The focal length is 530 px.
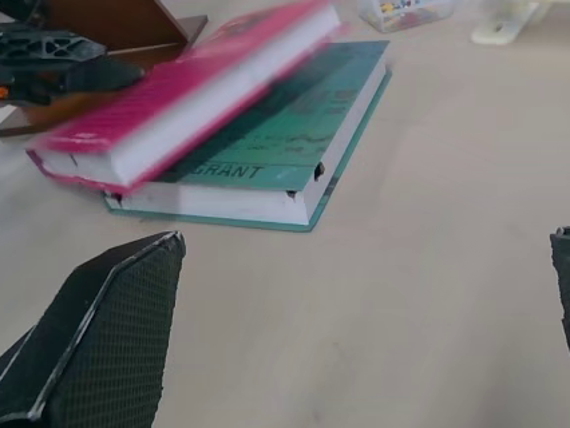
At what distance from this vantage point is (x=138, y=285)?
0.08 meters

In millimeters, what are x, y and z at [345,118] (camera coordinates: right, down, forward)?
(45, -69, 383)

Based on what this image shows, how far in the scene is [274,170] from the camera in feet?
1.12

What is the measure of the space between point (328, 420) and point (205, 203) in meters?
0.18

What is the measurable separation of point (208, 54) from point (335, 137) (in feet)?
0.42

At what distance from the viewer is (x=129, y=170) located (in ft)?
1.08

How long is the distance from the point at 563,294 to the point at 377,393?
6.07 inches

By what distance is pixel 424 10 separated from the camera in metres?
0.56

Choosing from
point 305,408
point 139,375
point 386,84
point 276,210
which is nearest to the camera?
point 139,375

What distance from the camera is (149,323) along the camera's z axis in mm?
86

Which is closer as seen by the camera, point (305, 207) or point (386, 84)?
point (305, 207)

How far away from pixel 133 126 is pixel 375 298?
179 mm

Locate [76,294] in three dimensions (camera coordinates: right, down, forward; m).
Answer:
(-0.028, 0.011, 0.074)

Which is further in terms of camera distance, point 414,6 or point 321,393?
point 414,6

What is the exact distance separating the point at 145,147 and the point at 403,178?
17.0 cm

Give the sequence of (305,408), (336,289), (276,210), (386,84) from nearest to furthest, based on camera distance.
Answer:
1. (305,408)
2. (336,289)
3. (276,210)
4. (386,84)

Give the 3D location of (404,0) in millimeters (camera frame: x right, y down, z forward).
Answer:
(145, -256, 618)

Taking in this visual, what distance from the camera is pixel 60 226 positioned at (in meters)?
0.39

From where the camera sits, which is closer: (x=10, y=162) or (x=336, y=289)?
(x=336, y=289)

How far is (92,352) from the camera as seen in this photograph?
6.8 cm

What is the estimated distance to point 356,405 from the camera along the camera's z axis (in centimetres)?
23.1

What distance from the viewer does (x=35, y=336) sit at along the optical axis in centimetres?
6.8

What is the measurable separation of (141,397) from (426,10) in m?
0.57
